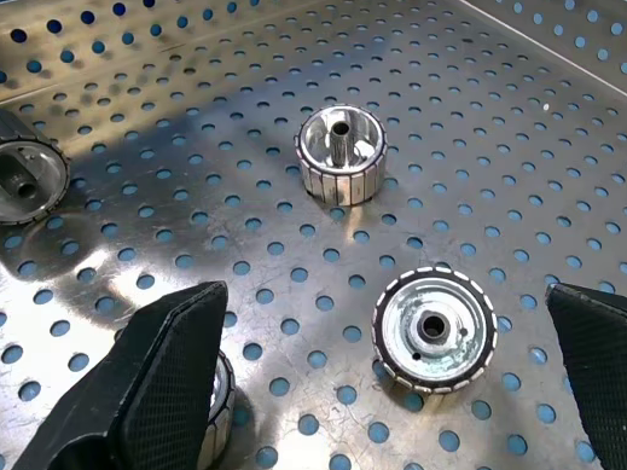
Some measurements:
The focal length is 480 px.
Work out how far the surface at (140, 106) is from the camera's viewpoint.
237 millimetres.
Is the surface at (312, 422) or is the surface at (341, 114) the farther one from the camera?
The surface at (341, 114).
Is the surface at (189, 203) less than 300 millimetres out from the lens? Yes or no?
Yes.
